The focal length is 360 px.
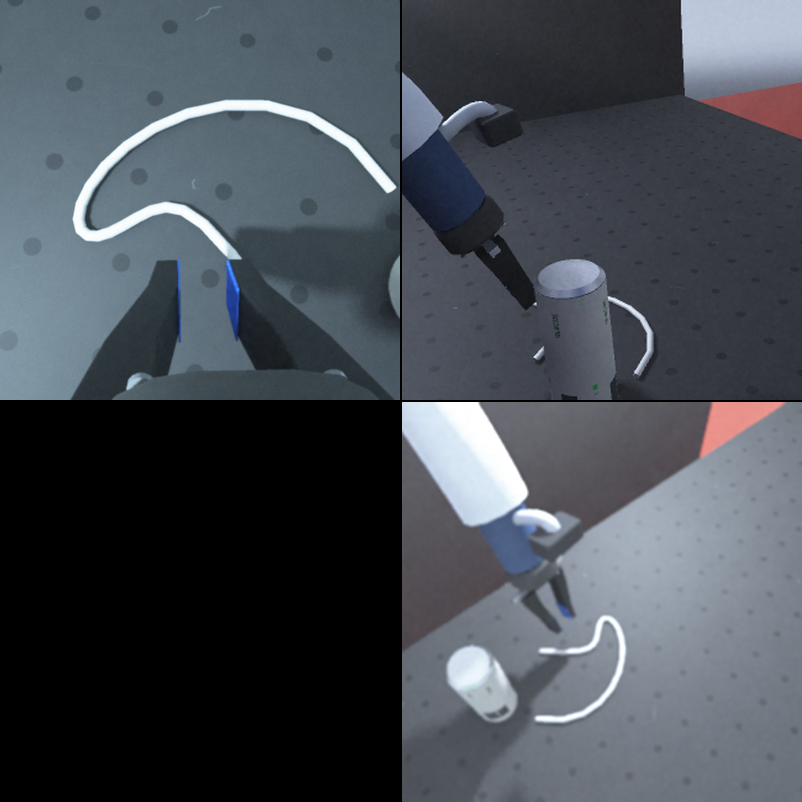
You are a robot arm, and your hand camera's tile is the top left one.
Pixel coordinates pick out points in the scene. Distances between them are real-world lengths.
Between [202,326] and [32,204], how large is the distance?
0.384ft

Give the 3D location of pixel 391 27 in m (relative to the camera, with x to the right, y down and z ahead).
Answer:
(0.125, -0.112, 0.241)

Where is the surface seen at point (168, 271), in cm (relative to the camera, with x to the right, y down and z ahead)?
(-1.2, 2.8, 13.7)

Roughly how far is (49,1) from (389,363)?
0.294 meters

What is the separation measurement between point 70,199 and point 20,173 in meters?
0.033

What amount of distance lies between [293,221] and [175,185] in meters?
0.071

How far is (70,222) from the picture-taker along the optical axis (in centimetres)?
19.9

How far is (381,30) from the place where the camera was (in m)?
0.240

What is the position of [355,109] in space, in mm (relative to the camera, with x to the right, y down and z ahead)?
(96, -56, 227)

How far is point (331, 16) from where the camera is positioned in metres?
0.239

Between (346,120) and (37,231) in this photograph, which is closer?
(37,231)

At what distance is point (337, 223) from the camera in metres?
0.212

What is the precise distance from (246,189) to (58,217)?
0.358 ft

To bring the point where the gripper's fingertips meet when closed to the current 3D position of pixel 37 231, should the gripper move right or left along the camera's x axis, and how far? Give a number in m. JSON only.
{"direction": "left", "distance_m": 0.092}

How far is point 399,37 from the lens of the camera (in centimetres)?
24.0

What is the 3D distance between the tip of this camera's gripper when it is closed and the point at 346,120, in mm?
142

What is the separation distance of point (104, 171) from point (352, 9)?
193 mm

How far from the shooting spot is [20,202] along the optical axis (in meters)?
0.199

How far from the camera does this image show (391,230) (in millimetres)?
214

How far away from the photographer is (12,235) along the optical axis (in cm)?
19.5

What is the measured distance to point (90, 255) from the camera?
7.75 inches
